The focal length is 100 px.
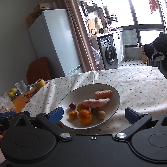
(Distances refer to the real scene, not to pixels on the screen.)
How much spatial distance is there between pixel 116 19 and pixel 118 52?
3.353 ft

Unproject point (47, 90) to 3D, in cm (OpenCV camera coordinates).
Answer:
(-21.7, 4.2, 54.9)

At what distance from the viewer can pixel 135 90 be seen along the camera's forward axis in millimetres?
314

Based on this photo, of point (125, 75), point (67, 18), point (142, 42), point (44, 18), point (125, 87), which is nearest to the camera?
point (125, 87)

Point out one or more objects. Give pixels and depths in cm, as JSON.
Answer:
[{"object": "pale fridge", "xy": [55, 42], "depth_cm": 98.8}, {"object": "white bowl", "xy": [80, 90], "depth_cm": 37.8}, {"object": "red plum", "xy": [72, 106], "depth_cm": 32.1}, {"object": "washing machine", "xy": [109, 51], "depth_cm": 179.3}]

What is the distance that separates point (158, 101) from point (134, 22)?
2.654m

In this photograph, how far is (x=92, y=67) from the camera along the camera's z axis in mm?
1402

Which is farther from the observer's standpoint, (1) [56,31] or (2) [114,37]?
(2) [114,37]

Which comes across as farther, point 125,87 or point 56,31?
point 56,31

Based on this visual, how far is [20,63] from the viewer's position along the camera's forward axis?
1162 mm

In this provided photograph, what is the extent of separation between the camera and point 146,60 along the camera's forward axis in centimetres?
193.5

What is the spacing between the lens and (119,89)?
35.3cm

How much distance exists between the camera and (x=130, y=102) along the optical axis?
0.901 feet

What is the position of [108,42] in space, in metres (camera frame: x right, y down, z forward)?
(0.474, -0.829, 1.750)

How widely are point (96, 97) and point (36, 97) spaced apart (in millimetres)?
378

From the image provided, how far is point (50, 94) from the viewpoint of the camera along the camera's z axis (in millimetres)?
474

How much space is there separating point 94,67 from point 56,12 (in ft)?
3.223

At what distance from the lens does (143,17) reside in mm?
1675
